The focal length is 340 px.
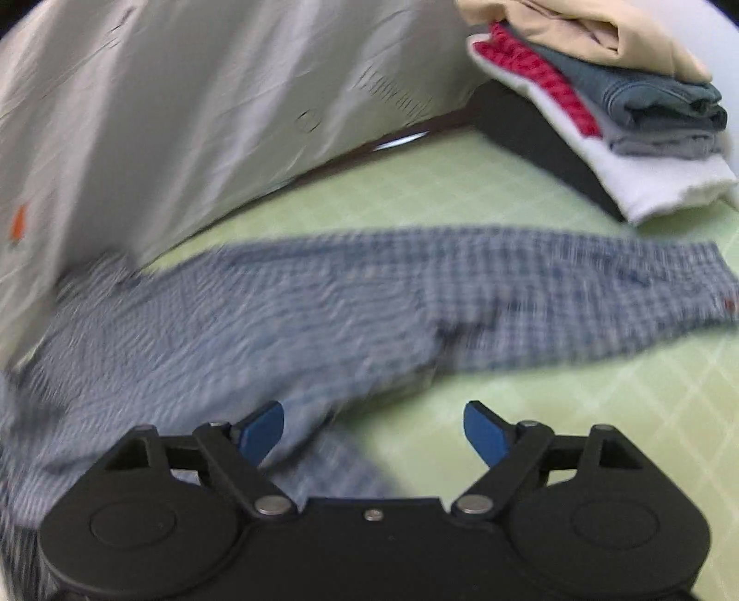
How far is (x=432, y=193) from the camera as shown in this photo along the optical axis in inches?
13.00

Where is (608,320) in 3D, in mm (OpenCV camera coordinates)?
(150, -1, 187)

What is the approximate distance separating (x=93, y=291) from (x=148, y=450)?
0.396m

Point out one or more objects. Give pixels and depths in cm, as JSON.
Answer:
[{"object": "shirt", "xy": [240, 333], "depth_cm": 23.6}, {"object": "mat", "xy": [624, 416], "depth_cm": 15.1}]

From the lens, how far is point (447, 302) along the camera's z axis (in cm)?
22.8

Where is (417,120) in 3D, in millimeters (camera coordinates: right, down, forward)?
(52, -254, 384)

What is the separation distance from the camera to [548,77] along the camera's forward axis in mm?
238

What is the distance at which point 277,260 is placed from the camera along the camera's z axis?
296 mm

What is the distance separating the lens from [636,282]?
0.200m

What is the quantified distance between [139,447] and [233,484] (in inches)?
1.40

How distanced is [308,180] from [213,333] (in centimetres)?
25.0

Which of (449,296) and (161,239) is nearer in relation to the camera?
(449,296)

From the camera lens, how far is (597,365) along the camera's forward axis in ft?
0.576

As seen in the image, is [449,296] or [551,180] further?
[551,180]

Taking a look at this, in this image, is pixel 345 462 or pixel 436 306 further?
pixel 436 306

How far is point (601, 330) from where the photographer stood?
7.25 inches

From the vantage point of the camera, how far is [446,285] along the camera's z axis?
23.9 cm

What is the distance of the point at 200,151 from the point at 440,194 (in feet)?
0.851
